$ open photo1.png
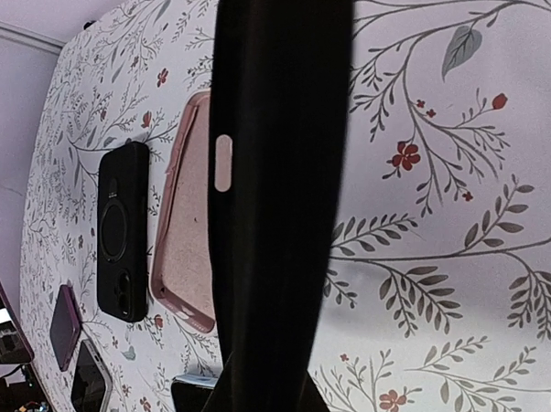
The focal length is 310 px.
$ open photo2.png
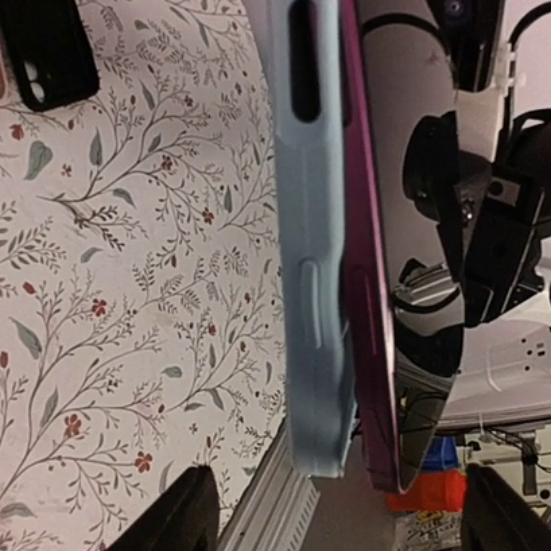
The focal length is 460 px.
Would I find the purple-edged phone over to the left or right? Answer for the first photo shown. left
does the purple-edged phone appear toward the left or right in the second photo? right
